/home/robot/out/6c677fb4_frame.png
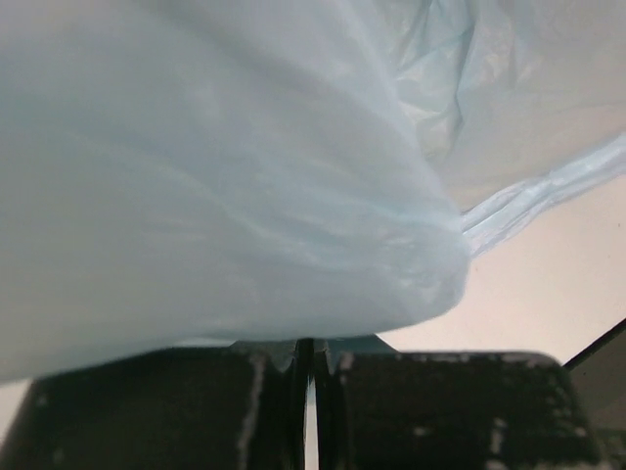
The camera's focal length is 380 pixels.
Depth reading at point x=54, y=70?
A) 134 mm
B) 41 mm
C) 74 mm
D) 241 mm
D
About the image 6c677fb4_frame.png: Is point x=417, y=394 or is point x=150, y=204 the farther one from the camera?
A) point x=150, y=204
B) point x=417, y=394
A
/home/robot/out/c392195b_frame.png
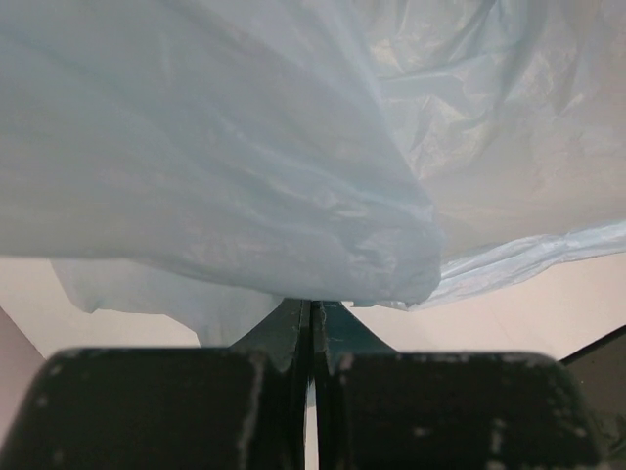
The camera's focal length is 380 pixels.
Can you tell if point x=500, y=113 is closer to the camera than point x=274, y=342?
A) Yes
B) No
B
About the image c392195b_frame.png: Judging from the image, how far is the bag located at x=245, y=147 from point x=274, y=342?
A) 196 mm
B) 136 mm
A
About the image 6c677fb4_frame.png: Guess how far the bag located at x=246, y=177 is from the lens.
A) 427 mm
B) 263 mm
B
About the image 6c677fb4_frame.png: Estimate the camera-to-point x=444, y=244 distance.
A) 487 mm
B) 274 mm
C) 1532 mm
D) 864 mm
B
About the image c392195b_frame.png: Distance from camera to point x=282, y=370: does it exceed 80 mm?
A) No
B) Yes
A
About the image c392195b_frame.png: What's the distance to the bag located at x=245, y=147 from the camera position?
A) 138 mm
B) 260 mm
B
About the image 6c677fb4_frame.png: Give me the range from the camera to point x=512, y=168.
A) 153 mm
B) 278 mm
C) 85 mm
B
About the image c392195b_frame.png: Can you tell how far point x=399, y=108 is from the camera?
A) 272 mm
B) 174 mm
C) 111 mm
A
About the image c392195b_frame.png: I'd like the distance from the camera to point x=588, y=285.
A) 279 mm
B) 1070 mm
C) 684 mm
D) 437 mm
A
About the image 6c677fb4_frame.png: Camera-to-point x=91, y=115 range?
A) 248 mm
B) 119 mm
A
